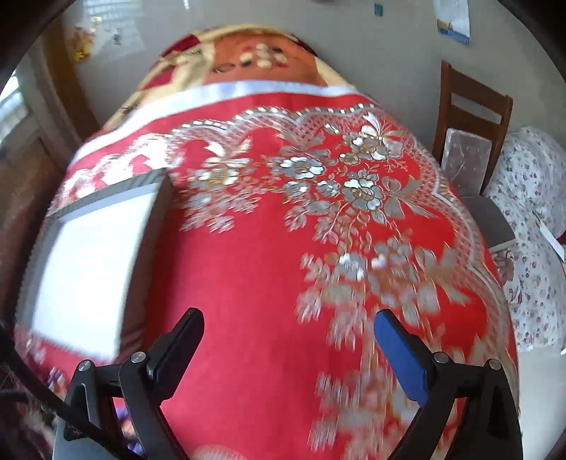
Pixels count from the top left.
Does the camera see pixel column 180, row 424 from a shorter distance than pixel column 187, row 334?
No
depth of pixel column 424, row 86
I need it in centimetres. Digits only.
41.2
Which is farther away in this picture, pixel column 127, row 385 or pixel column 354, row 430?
pixel column 354, row 430
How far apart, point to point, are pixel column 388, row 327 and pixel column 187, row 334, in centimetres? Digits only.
9.3
